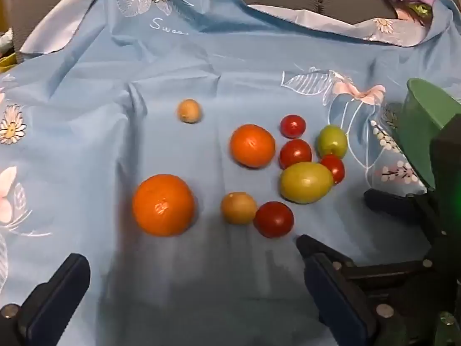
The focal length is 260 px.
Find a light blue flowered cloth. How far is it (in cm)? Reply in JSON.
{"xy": [195, 342], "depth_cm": 13.5}
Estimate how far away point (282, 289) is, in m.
0.162
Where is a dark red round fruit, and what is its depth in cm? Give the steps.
Pixel: (274, 220)
Opposite edges: (260, 206), (287, 233)
Span in pixels = √((287 - 260)² + (233 - 206)²) = 38 px
Physical span ≈ 2.8 cm
Distance from the camera = focal length × physical span / span in pixels = 260 × 2.8 / 38 = 19.2 cm
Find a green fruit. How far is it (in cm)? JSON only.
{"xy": [305, 182], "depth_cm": 19.1}
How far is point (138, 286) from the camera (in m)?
0.161
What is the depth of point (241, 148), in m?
0.210
